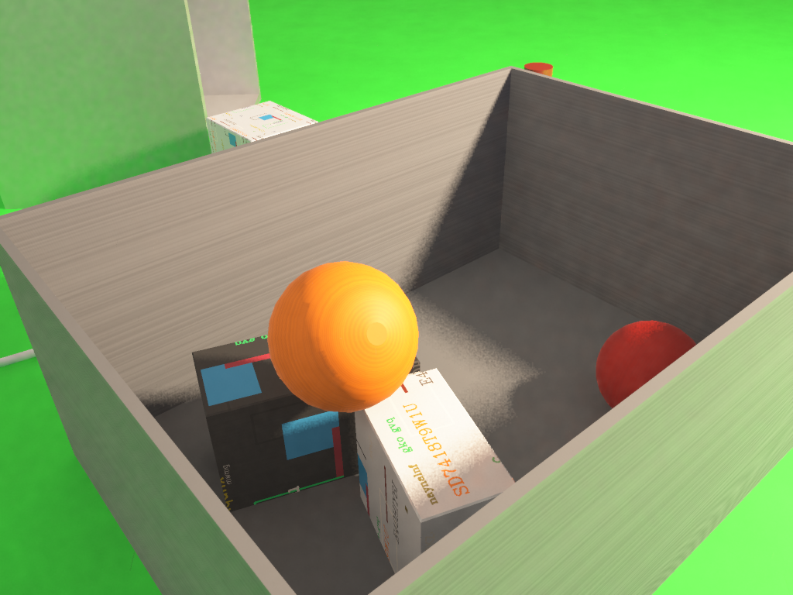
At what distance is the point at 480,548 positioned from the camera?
0.658ft

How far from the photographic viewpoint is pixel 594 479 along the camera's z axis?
0.238 meters

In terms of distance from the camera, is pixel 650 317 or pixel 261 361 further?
pixel 650 317

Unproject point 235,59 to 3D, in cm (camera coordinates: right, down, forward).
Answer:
(-23.1, -34.1, 100.3)

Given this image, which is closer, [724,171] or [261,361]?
[261,361]

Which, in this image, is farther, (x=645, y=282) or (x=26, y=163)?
(x=26, y=163)

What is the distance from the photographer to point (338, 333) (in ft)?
1.022

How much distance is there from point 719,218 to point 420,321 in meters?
0.230

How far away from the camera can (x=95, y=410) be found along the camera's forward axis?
30.1 cm

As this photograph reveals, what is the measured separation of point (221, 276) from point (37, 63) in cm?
37.2

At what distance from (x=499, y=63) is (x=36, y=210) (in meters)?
0.948

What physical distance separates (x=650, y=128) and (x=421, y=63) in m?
0.765

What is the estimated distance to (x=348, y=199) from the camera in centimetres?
50.9

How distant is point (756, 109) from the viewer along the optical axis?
0.964m

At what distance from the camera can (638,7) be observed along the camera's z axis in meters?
1.509

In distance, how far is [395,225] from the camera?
552mm

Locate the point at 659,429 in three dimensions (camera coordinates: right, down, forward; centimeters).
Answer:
(9.8, 4.9, 26.0)
